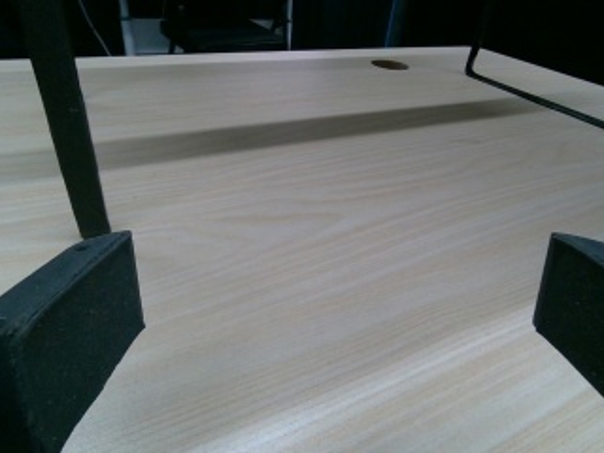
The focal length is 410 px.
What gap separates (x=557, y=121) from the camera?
0.449 metres

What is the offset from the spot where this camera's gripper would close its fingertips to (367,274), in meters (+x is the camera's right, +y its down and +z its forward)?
(0.022, 0.017, 0.088)

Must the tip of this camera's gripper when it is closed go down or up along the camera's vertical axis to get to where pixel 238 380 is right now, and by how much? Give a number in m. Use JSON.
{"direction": "down", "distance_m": 0.048}

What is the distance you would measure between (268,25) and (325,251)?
1.847 meters

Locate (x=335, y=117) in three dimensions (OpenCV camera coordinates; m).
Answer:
(0.031, -0.102, 0.385)

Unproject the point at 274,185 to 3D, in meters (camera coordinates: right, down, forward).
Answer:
(-0.018, -0.026, 0.264)

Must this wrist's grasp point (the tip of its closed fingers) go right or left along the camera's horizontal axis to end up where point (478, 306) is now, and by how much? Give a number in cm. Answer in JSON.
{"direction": "right", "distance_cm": 7.2}

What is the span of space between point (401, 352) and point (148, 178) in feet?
0.603

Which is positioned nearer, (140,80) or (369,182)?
(369,182)

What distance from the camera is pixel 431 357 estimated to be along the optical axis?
0.162 meters

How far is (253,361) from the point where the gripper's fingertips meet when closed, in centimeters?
6.5

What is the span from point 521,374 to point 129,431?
0.144 m

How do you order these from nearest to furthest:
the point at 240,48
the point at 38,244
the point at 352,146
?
the point at 38,244, the point at 352,146, the point at 240,48

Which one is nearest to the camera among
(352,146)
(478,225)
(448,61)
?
(478,225)

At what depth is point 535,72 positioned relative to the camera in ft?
2.185

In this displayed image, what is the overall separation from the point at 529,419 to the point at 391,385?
4.9 cm

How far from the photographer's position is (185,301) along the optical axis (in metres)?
0.172

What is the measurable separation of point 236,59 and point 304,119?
21.9cm

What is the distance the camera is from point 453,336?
0.172 m

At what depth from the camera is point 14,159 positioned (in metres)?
0.259

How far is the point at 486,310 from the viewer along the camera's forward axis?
188 millimetres

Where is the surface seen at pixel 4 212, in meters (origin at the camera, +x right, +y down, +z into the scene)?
(-0.156, -0.007, 0.211)

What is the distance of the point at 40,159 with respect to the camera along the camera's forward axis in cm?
26.2

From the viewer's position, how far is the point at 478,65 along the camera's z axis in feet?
2.181

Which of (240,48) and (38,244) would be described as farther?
(240,48)

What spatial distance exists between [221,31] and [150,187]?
4.826 ft

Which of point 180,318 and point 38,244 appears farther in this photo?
point 38,244
